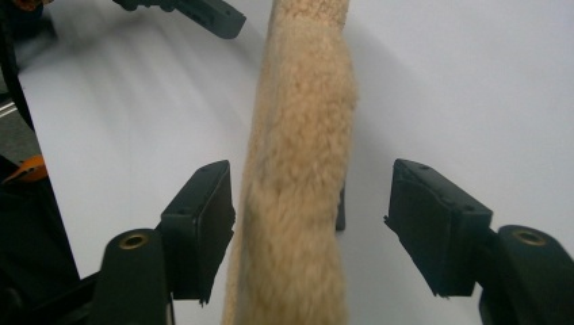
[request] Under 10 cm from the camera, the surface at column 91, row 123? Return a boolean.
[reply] false
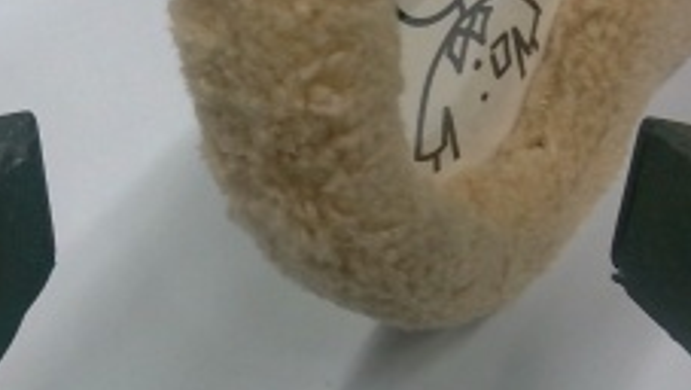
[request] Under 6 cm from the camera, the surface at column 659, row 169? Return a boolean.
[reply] false
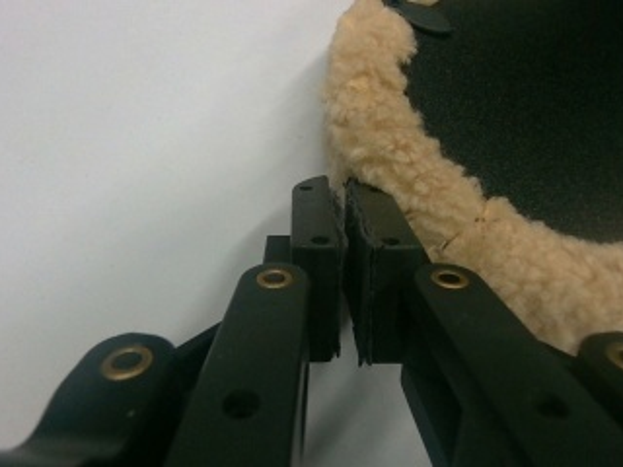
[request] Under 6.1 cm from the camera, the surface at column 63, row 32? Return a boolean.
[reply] false
